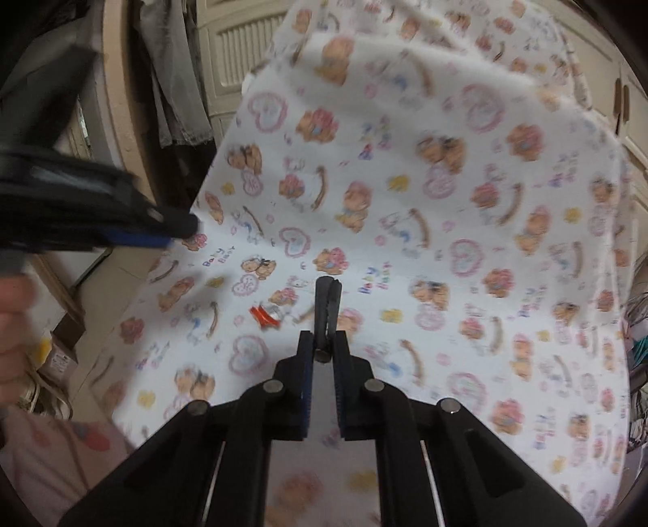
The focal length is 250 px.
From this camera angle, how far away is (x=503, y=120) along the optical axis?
115mm

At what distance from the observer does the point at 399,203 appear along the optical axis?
7.67 inches

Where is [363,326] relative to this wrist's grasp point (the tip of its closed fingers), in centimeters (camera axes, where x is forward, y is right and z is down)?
(6.2, 3.2, 0.6)

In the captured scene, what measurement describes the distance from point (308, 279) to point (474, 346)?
16.0 centimetres

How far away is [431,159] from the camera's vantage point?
0.16m

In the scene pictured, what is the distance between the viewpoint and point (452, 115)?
13.0cm

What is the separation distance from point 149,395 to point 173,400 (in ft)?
0.08

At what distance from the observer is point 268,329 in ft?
0.63

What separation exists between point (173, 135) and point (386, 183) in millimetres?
623

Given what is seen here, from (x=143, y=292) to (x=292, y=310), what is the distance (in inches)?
6.49

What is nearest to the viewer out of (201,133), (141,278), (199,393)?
(199,393)

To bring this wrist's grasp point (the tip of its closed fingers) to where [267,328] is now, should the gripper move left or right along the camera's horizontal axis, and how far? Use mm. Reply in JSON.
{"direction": "left", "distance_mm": 44}

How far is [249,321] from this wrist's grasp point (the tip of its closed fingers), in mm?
92

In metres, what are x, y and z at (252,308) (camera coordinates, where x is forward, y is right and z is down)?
(0.205, -0.059, 0.030)

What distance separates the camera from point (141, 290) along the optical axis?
0.21 meters

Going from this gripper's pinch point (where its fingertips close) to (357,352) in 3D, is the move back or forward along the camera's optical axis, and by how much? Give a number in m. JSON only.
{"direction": "forward", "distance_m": 0.046}

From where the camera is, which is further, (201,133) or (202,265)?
(201,133)

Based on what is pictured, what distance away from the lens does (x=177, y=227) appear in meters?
0.13

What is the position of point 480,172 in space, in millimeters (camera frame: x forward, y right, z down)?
(149, 121, -77)

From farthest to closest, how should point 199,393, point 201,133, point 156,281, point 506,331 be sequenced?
point 201,133 > point 156,281 > point 506,331 > point 199,393

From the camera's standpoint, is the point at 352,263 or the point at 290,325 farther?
the point at 352,263

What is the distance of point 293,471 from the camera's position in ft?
0.38

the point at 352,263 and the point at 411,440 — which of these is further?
the point at 352,263

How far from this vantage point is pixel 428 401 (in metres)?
0.14

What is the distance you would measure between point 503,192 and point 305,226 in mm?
182

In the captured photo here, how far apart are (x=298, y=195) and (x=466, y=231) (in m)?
0.15

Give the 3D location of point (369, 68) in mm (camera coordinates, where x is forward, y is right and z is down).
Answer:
(128, 33, -145)
